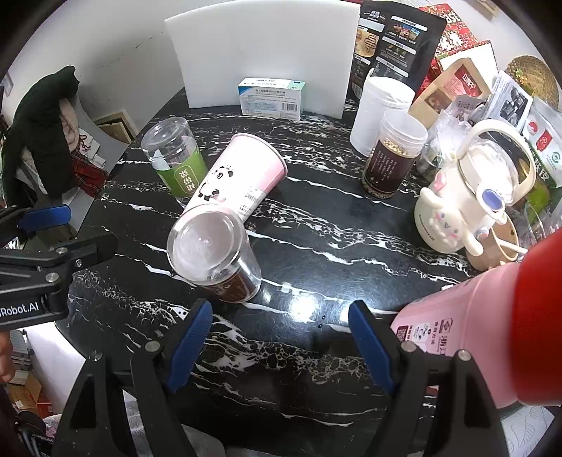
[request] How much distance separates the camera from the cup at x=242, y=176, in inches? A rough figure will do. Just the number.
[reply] 9
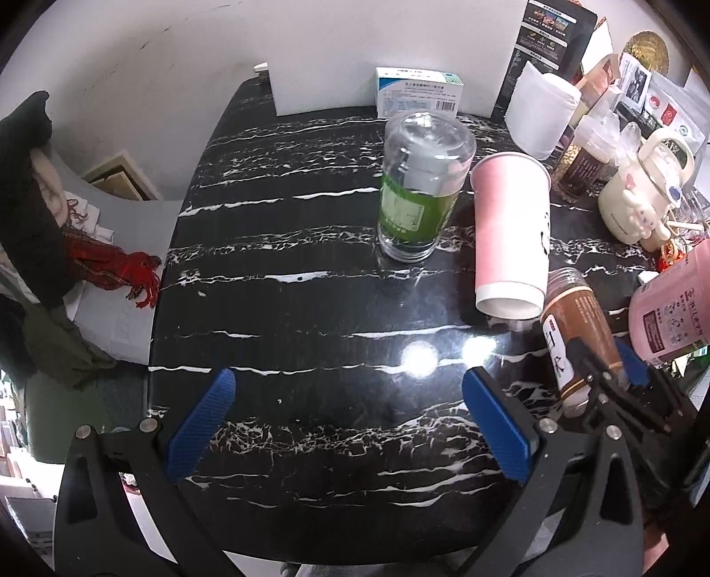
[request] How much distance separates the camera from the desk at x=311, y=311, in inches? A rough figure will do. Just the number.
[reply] 9
